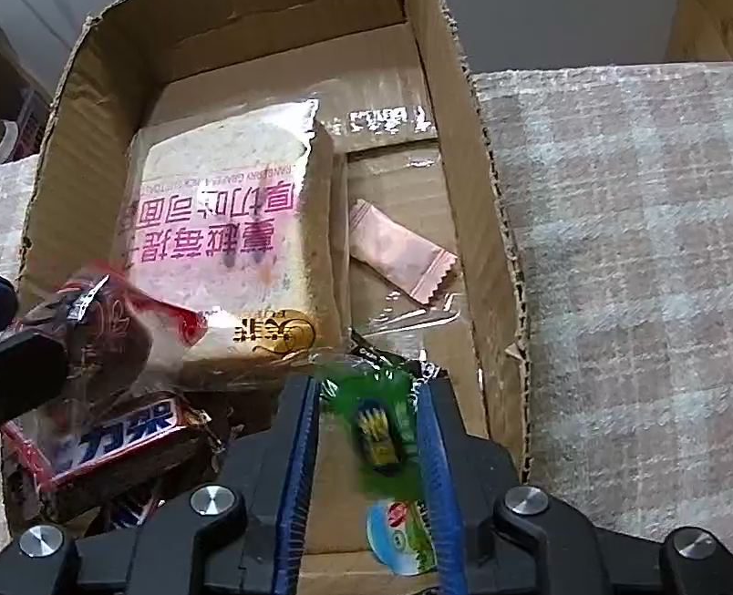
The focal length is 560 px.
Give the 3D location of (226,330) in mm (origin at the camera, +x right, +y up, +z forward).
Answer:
(-45, -11, 176)

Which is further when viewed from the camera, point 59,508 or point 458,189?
point 458,189

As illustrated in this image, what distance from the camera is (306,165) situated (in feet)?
0.658

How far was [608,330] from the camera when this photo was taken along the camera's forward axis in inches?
7.69

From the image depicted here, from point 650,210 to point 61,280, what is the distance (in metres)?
0.243

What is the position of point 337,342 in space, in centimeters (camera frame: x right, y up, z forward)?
(-0.9, -1.4, 18.0)

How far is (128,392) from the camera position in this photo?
0.521 feet

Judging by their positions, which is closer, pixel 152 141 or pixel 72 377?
pixel 72 377

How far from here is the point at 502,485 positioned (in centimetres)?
8.7

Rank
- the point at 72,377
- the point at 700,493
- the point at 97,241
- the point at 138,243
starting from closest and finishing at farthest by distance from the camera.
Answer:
the point at 72,377, the point at 700,493, the point at 138,243, the point at 97,241

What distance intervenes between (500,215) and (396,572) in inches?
4.41

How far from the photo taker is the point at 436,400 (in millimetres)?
113

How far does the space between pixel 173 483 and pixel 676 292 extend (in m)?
0.194

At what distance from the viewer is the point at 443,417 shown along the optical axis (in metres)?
0.106

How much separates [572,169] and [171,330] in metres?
0.168

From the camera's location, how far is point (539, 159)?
8.85 inches

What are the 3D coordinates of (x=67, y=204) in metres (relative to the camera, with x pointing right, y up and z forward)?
(-0.131, 0.039, 0.219)

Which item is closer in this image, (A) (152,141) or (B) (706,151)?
(B) (706,151)

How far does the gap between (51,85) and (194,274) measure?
0.800m

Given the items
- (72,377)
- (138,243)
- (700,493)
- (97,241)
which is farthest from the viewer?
(97,241)

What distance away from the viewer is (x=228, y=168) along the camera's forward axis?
205 millimetres

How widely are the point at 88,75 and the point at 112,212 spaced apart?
0.233 feet

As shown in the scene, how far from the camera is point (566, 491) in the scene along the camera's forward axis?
179 mm
